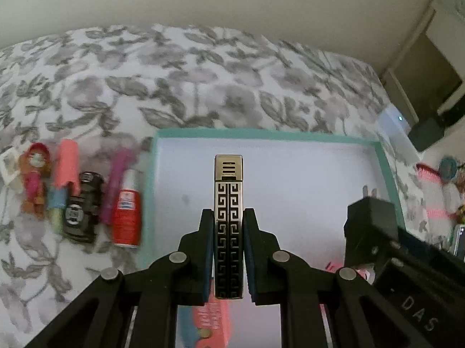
Q: If the arm picks up objects in order from the right of the image to the left, which does it grab first, the gold comb-like bar @ (229,280) or the magenta pen @ (123,157)?
A: The gold comb-like bar
Q: If this photo were rotated a quarter turn clockwise, which part would the red bottle @ (125,235) end up in, top or bottom?
A: Top
Q: Which horizontal direction in the camera image points from the red bottle @ (125,235) toward the gold comb-like bar @ (229,280): left or right?
A: Right
Q: With fake shallow focus locked on the nearest part of the scene, which of the magenta pen @ (123,157) or the gold comb-like bar @ (229,280) would look softer?
A: The magenta pen
Q: From which side should air be blown at the magenta pen @ (123,157) to move it away from the photo's middle, right or left?
A: Right
